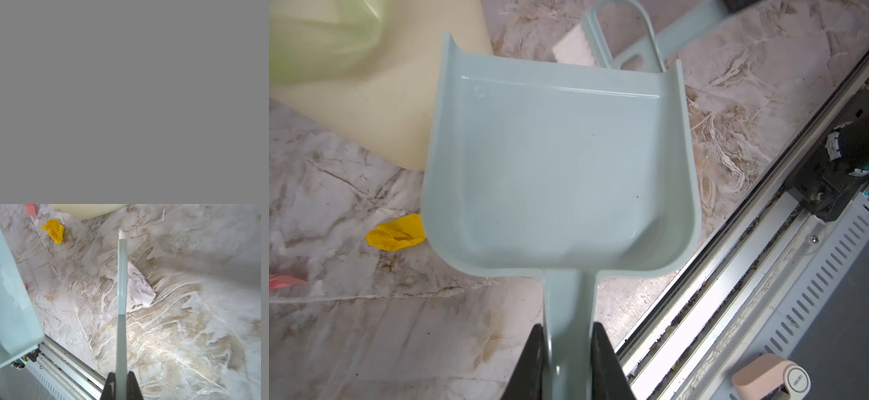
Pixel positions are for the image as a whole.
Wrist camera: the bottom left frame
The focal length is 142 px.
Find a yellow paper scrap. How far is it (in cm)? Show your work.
Pixel: (54, 230)
Opposite edges: (46, 221), (63, 238)
Size in the image = √((63 - 46)² + (238 - 221)²) = 24 px
Real size ≈ 5.7 cm
Depth = focal length · real size / size in the image = 142 · 5.7 / 24 = 33.7 cm
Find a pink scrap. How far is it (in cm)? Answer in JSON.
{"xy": [29, 206], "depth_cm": 40.2}
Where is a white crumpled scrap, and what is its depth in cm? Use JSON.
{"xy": [140, 287], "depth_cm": 25.0}
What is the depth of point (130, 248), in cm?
25.7
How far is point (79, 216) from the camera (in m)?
0.281
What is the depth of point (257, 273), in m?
0.172
